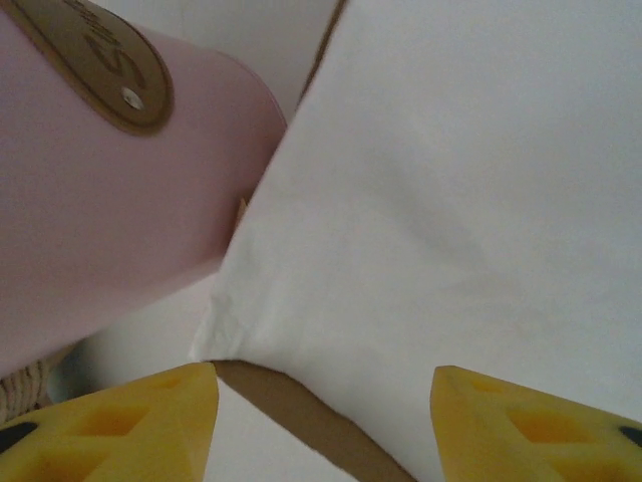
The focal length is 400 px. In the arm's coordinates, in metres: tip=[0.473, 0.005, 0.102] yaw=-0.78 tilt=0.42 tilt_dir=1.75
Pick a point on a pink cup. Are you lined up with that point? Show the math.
Pink cup: at (116, 218)
Where the gripper would land: (371, 308)
Error right in the picture ~ -0.048 m
Error up in the picture ~ 0.038 m
Picture right, in the arm's axes = (cos(yaw), sin(yaw)) = (cos(-0.78), sin(-0.78)) = (0.711, -0.703)
Picture up, in the arm's axes = (-sin(yaw), cos(yaw)) = (0.703, 0.711)
Move = error right * picture right + error up * picture up = -0.048 * (0.711, -0.703) + 0.038 * (0.703, 0.711) = (-0.007, 0.061) m
Target = tip + move = (0.473, 0.005) + (-0.007, 0.061) = (0.466, 0.066) m
Distance to move = sqrt((-0.007)**2 + 0.061**2) = 0.061 m
Lined up (within 0.02 m)? 0.061 >= 0.02, so no
